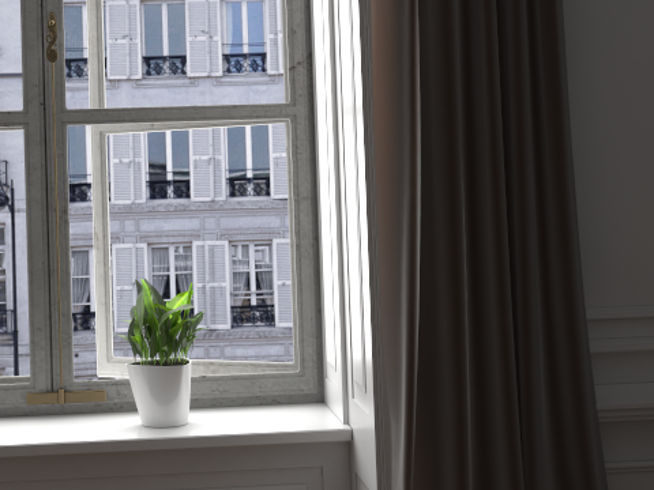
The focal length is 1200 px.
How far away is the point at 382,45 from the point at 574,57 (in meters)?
0.46

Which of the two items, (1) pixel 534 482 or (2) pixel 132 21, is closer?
(1) pixel 534 482

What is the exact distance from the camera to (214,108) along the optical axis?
322cm

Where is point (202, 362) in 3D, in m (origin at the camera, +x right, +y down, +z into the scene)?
(-0.37, 0.35, 3.56)

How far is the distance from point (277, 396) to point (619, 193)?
3.62 ft

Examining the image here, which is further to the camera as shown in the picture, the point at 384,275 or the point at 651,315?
the point at 651,315

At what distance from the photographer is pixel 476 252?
2.56m

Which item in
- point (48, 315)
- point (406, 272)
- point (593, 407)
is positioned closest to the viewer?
point (406, 272)

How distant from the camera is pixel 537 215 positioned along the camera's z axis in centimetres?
259

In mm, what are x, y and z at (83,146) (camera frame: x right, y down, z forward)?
(-1230, -498, 6007)

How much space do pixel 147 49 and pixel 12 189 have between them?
983 millimetres

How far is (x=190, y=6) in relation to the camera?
6.05 metres

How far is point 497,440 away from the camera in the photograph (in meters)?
2.53

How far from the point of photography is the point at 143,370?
2987 mm

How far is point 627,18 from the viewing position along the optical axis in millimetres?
2696

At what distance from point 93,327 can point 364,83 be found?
3739 millimetres

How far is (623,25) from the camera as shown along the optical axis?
8.84ft

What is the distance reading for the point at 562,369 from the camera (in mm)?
2577

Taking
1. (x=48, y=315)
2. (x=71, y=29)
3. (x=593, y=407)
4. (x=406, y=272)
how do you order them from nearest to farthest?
(x=406, y=272) → (x=593, y=407) → (x=48, y=315) → (x=71, y=29)

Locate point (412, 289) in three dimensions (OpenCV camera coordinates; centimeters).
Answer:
(17, 9, 247)

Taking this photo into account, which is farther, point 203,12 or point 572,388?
point 203,12

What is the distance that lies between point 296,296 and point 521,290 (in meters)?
0.91

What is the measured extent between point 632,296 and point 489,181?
0.47 m
